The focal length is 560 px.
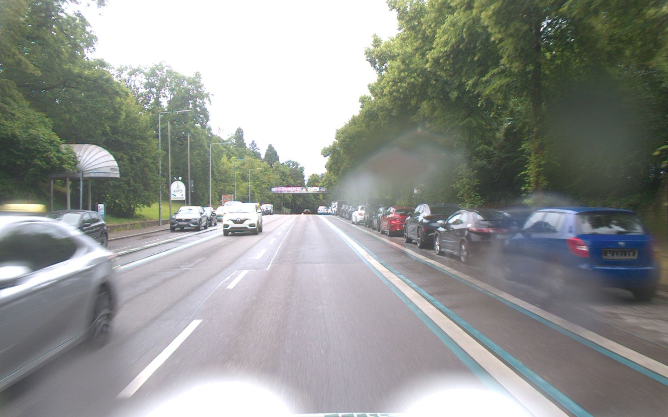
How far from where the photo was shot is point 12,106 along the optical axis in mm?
26019

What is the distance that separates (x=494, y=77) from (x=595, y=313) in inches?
470

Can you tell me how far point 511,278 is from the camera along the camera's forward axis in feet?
38.8

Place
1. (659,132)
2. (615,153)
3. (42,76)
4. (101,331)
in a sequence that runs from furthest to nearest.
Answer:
1. (42,76)
2. (615,153)
3. (659,132)
4. (101,331)

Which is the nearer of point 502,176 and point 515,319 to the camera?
point 515,319

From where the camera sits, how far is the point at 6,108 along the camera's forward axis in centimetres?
2468

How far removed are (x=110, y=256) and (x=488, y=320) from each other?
15.9ft

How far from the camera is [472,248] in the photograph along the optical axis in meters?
14.7

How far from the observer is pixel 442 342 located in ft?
21.3

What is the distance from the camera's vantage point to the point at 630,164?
21.9 metres

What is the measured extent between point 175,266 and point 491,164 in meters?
27.7

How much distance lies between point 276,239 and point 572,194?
581 inches

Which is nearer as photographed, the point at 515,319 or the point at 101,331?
the point at 101,331

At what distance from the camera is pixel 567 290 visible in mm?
9250

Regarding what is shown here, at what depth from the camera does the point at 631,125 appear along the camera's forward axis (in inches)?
734

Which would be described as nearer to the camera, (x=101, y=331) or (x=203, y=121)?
(x=101, y=331)

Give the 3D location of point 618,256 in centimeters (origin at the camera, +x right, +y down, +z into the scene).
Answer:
(446, 79, 896)

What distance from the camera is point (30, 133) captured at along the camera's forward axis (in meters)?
25.9

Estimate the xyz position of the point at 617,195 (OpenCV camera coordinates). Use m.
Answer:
(12.34, -0.41, 24.98)

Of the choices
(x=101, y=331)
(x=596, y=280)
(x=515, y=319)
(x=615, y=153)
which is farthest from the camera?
(x=615, y=153)

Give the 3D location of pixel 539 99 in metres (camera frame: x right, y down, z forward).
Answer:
(6.48, -3.26, 18.21)

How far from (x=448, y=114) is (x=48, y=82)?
21.6 meters

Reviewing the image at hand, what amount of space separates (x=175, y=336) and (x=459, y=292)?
5228mm
